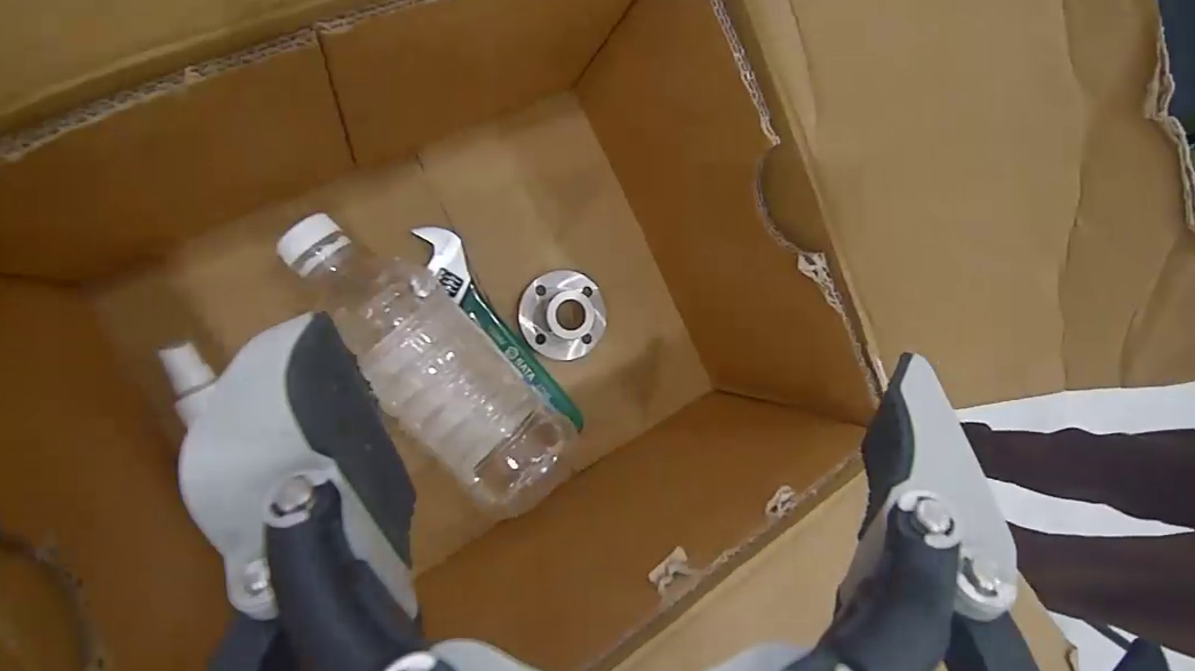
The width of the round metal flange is 2 in.
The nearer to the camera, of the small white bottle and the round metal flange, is the small white bottle.
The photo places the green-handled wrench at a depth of 12 in.
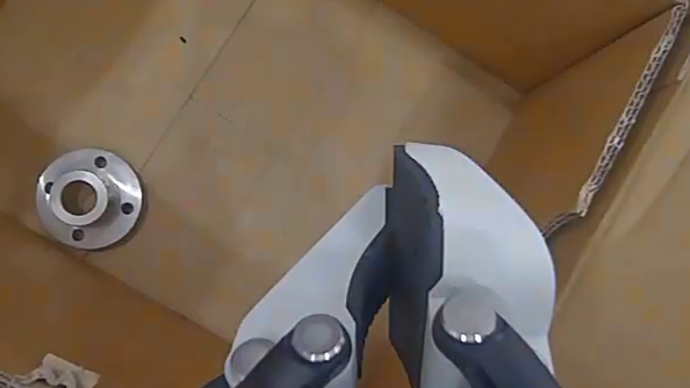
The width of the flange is 2 in.
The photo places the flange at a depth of 12 in.
